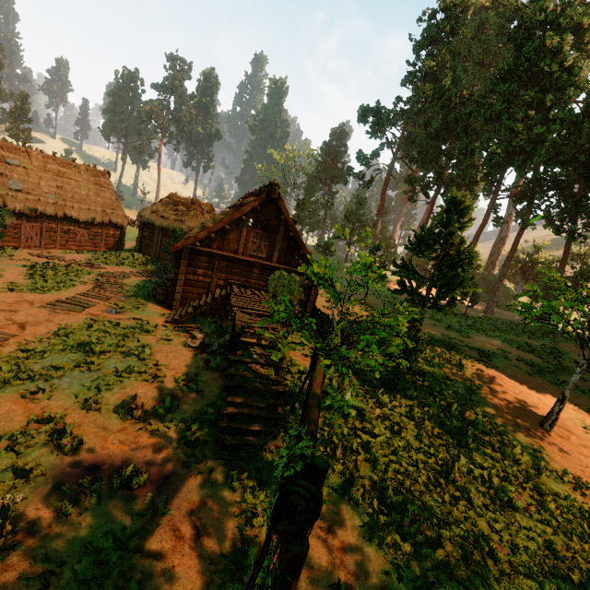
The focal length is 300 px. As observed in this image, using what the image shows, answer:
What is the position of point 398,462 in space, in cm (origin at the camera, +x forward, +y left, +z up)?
(807, -284, -458)

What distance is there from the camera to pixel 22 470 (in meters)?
5.68

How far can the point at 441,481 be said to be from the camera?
7.83m

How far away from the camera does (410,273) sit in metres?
16.0

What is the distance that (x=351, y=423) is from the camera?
911 centimetres

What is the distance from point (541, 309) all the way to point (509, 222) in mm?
41884

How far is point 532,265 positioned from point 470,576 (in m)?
46.6

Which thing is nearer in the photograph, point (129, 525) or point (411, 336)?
point (129, 525)

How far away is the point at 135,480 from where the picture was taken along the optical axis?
593 cm

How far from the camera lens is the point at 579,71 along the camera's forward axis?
2600 cm

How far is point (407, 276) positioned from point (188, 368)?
11.9 m

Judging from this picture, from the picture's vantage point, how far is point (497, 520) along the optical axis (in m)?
7.26

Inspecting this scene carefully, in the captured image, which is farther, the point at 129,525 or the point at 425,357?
the point at 425,357

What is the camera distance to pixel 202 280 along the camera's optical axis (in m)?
16.5

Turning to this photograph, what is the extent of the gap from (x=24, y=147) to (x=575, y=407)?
4241 cm

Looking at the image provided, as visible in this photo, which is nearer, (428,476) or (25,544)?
(25,544)

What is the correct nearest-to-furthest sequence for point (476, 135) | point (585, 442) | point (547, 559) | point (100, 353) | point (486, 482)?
point (547, 559), point (486, 482), point (100, 353), point (585, 442), point (476, 135)

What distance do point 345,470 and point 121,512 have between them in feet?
16.1

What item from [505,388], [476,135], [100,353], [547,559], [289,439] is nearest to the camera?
[289,439]

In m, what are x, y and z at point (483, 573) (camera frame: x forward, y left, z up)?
(5.76, -3.68, -5.45)

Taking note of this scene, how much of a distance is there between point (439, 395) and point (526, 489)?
3962 millimetres

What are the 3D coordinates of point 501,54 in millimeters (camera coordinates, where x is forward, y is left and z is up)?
(46875, -32739, 38159)

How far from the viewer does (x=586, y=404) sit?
15070 millimetres
